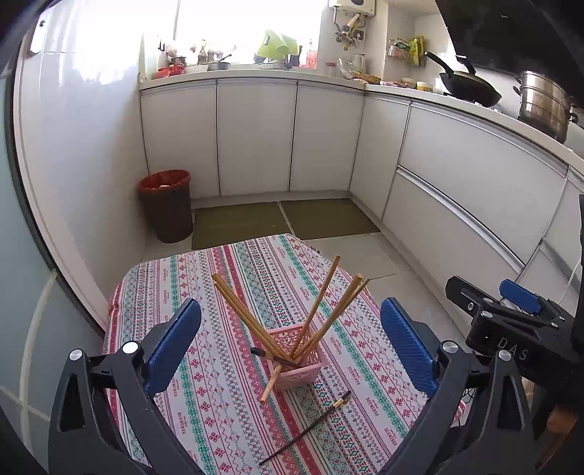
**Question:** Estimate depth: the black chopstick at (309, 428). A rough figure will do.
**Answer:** 255 mm.

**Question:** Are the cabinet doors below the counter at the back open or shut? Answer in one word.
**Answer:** Shut

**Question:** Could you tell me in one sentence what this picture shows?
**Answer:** Two black robotic grippers reach over a table with a striped, patterned cloth, where a small pink basket holds several wooden sticks, in a room with pale cabinets and a counter.

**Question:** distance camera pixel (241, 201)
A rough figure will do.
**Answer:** 1278 mm.

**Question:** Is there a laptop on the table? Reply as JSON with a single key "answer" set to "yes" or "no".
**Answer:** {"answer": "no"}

